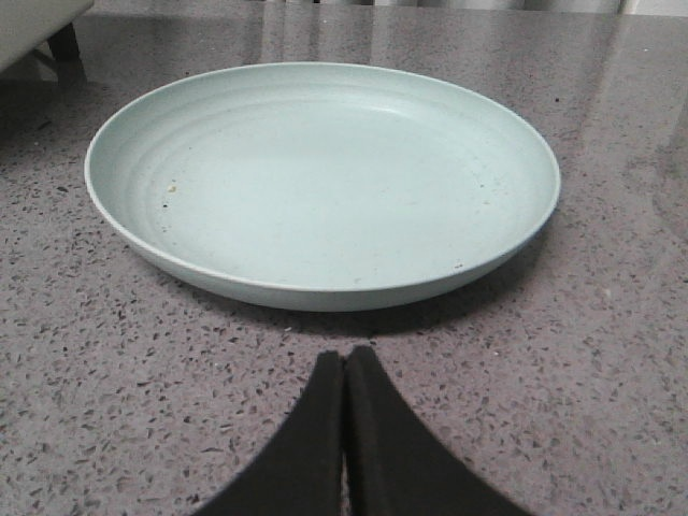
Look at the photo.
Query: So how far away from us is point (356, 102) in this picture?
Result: 322mm
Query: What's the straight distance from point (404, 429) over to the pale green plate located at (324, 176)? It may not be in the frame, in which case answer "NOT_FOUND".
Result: 196mm
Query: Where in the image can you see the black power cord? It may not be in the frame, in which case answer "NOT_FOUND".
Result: NOT_FOUND
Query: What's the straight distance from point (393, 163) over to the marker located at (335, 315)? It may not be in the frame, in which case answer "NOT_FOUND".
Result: NOT_FOUND
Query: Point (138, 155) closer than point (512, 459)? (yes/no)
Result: No
